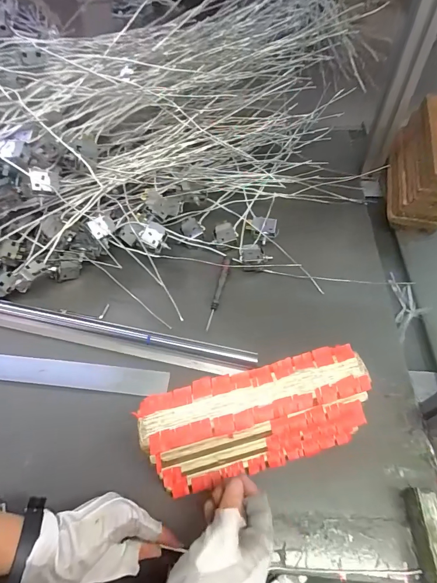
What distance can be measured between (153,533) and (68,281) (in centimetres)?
42.6

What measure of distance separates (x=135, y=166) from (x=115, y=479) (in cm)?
46.4

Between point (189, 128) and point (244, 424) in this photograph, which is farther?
point (189, 128)

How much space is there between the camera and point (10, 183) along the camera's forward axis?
0.51 metres

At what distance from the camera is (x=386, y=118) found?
0.63 meters

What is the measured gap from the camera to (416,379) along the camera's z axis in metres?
0.48

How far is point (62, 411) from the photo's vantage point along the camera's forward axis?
1.559 ft

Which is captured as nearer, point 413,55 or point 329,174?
point 413,55

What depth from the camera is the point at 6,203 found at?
0.50m

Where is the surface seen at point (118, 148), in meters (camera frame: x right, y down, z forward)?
(-0.179, -0.257, 0.605)

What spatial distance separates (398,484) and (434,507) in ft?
0.13

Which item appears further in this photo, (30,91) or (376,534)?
(30,91)

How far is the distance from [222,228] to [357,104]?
2.211ft

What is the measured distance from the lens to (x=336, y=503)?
39.7 centimetres

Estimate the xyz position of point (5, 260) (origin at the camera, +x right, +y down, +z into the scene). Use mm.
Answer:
(-365, -53, 577)

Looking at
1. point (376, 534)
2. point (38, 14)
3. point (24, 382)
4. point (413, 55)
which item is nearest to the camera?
point (376, 534)

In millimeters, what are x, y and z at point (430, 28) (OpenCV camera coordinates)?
(319, -395, 505)

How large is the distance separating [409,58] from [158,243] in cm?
50.3

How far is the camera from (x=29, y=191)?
485 mm

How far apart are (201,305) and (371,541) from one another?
0.38m

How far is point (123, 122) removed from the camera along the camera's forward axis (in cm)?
56.7

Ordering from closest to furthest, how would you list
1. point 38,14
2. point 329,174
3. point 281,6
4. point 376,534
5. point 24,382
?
point 376,534 < point 24,382 < point 329,174 < point 281,6 < point 38,14

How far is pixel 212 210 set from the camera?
2.099 ft
